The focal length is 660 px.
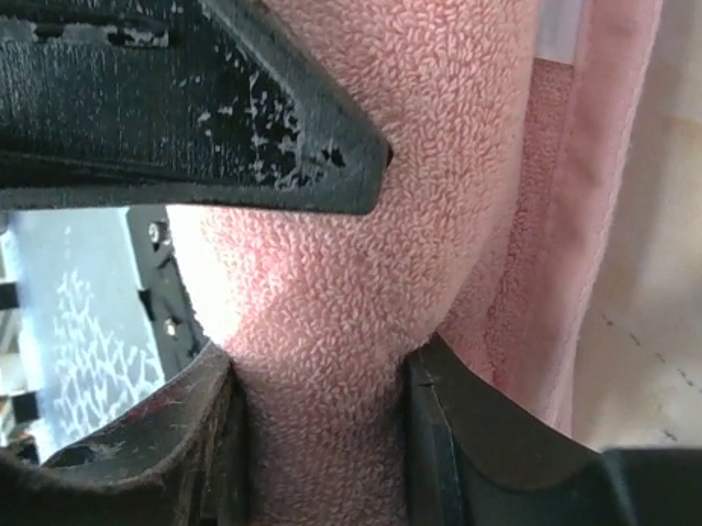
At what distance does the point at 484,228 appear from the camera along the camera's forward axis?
0.367 feet

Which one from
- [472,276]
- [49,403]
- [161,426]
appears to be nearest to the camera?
[161,426]

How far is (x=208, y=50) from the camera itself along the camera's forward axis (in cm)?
8.0

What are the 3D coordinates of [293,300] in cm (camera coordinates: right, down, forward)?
(-0.9, 0.6, 10.5)

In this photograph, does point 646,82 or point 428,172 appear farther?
point 646,82

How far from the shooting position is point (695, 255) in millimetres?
121

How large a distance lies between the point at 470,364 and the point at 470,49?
0.073m

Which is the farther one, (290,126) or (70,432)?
(70,432)

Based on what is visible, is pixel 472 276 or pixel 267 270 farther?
pixel 472 276

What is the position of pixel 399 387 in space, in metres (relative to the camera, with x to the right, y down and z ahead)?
(0.008, 0.021, 0.115)

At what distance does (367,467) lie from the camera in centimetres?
11.8

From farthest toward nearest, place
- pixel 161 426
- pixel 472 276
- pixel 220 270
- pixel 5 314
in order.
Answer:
1. pixel 5 314
2. pixel 472 276
3. pixel 220 270
4. pixel 161 426

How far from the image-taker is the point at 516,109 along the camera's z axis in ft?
0.342

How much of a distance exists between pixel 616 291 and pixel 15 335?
74.6cm

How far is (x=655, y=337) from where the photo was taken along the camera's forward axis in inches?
5.10

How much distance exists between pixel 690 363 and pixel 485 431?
0.208ft

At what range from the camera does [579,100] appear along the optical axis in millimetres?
129

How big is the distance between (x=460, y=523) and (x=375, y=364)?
0.150ft

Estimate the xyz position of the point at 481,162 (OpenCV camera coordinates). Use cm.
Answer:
(2.1, -1.6, 10.2)

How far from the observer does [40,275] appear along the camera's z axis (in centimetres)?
58.8

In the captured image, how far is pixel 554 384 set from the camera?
140mm

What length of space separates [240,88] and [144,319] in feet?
1.015

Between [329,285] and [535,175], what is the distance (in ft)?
0.186
